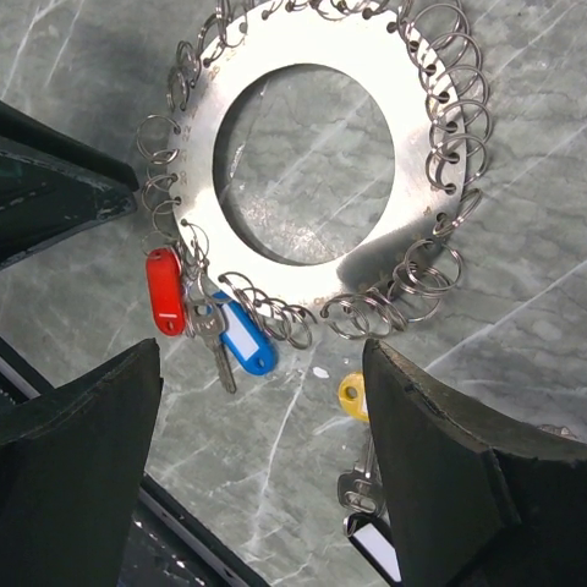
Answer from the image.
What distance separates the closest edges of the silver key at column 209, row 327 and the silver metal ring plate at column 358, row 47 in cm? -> 1.5
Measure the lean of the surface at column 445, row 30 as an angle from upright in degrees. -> 90
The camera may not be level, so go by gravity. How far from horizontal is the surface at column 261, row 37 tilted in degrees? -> 7
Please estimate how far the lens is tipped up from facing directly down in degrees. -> 29
